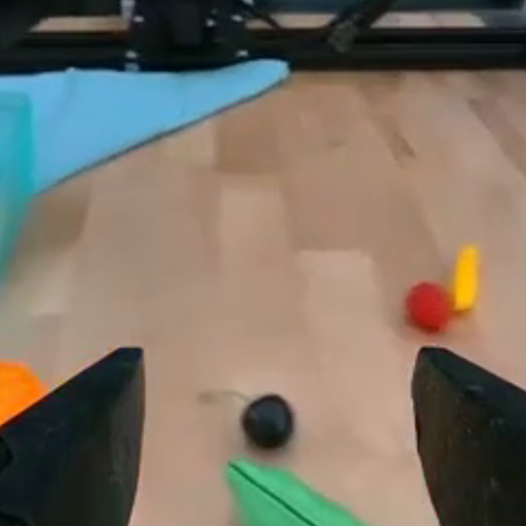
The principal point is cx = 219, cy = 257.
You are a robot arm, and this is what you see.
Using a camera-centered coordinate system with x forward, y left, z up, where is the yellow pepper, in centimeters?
(41.2, -14.5, -1.1)
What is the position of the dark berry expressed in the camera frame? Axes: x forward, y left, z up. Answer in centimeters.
(31.6, -2.3, -7.4)
